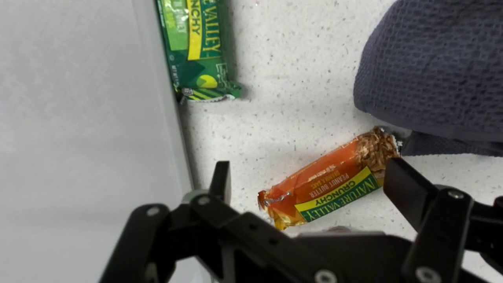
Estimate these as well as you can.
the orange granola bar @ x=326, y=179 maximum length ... 0.118 m.
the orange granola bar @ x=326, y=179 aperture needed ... 0.043 m.
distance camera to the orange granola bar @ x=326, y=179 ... 0.230 m.
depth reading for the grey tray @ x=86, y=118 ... 0.230 m.
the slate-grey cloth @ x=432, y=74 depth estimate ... 0.170 m.
